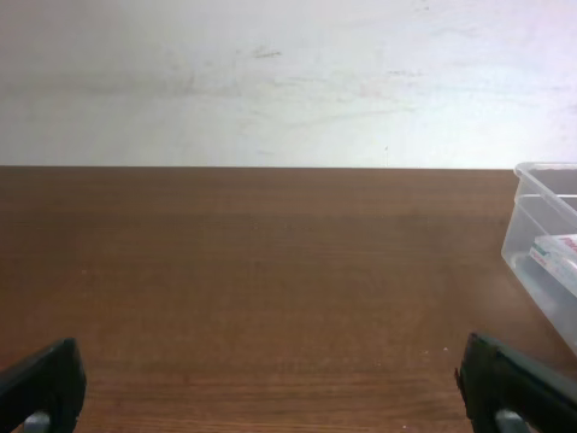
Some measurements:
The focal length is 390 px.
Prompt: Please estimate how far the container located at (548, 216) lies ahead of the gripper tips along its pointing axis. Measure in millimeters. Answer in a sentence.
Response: Moving straight along its axis, the tool tip reaches the level of the container located at (548, 216) after 229 millimeters.

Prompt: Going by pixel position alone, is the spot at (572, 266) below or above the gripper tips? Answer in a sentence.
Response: In the photo, the spot at (572, 266) is above the gripper tips.

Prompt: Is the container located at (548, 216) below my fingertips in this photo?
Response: No.

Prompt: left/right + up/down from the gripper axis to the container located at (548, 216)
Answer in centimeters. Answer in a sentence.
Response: To center the container located at (548, 216) on the tool axis, the gripper moves 23.4 centimeters right and 7.3 centimeters down.

